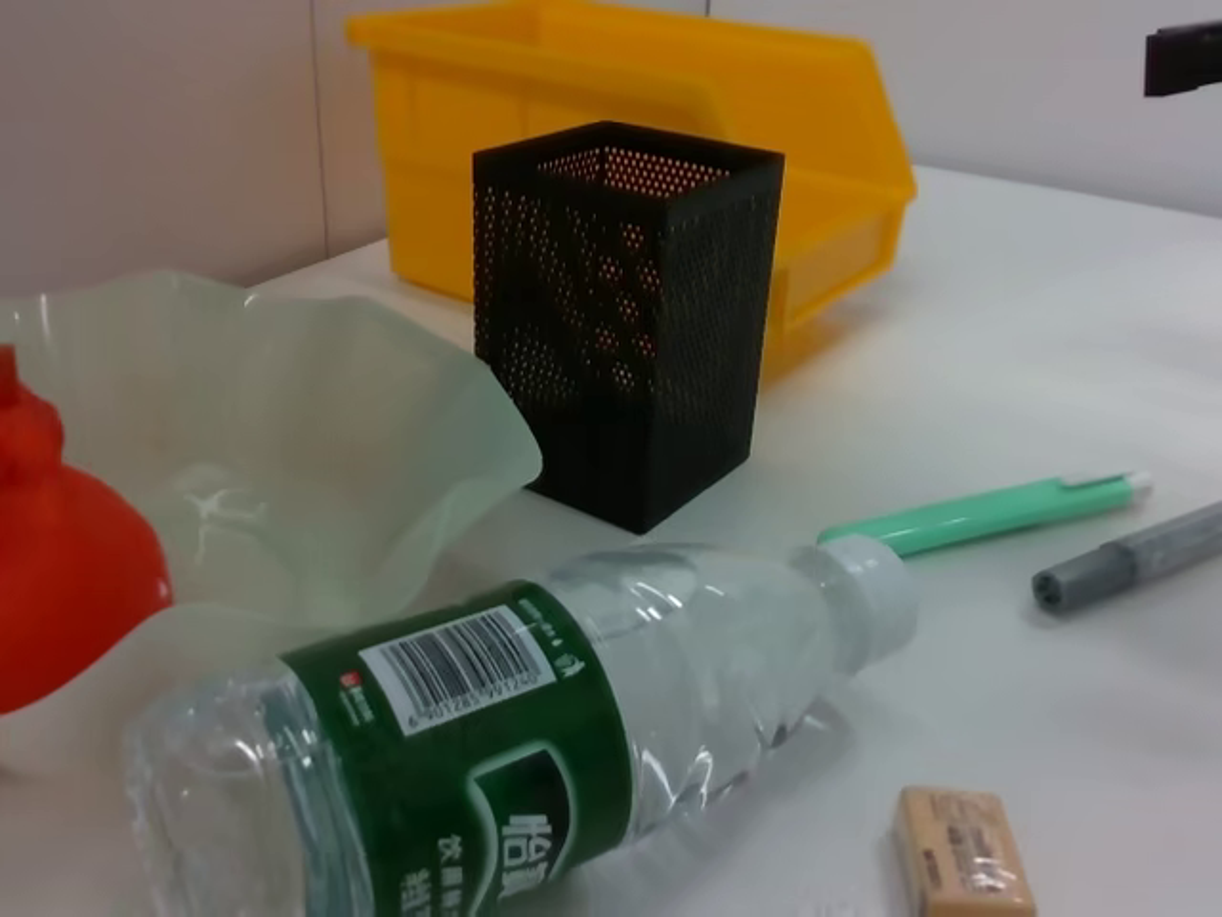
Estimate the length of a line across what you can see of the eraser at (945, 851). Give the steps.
Physical size: about 2.4 cm
Edge pixels: (898, 851), (1018, 851)
Apparent size = 1018 - 898 = 120 px
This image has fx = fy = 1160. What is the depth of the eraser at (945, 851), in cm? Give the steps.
Depth = focal length * physical size / apparent size = 1160 * 2.4 / 120 = 23.2 cm
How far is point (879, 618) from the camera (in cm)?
27.4
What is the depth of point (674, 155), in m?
0.391
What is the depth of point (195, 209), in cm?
52.6
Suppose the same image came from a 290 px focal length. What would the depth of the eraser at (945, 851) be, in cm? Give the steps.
Depth = focal length * physical size / apparent size = 290 * 2.4 / 120 = 5.8 cm
